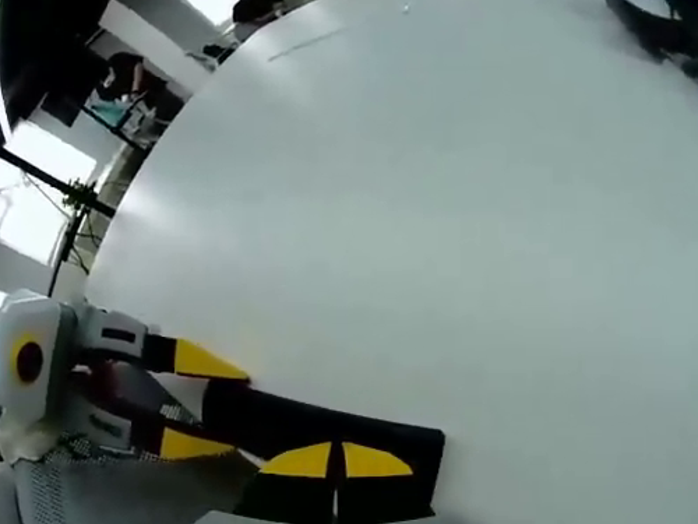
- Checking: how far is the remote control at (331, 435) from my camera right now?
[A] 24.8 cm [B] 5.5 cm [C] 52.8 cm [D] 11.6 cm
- [D] 11.6 cm
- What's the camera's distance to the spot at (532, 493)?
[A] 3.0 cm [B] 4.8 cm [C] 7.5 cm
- [C] 7.5 cm
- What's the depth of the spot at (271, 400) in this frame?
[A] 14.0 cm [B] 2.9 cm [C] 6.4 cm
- [A] 14.0 cm
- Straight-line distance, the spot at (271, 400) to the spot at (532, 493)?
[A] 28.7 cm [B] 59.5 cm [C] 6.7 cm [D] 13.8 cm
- [D] 13.8 cm
